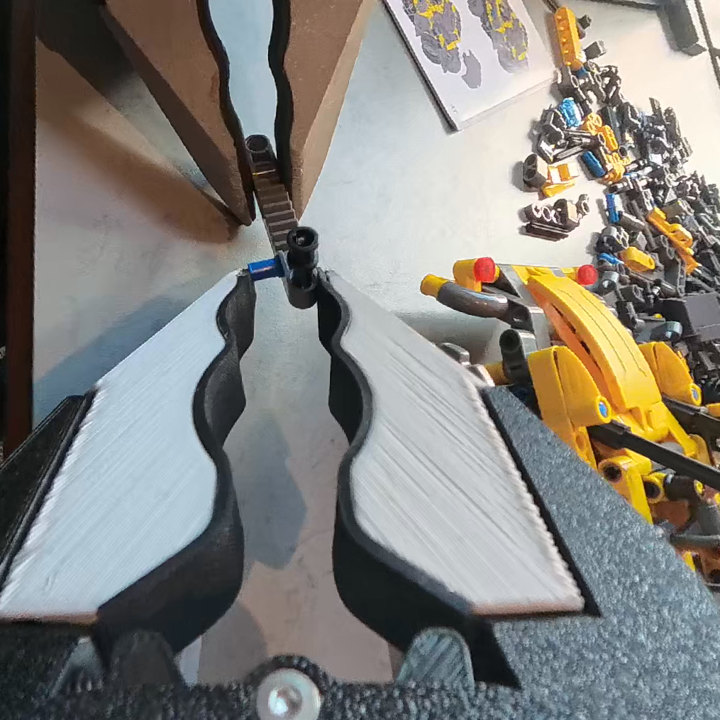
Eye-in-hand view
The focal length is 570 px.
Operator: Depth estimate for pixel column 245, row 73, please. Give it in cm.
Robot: About 17.8 centimetres.
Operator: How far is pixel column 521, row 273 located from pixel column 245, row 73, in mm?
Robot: Roughly 114 millimetres.
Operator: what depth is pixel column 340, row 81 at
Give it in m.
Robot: About 0.139 metres from the camera.
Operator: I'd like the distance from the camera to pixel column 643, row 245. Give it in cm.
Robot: 33.7 centimetres or so.
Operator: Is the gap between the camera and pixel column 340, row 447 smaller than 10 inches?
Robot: yes
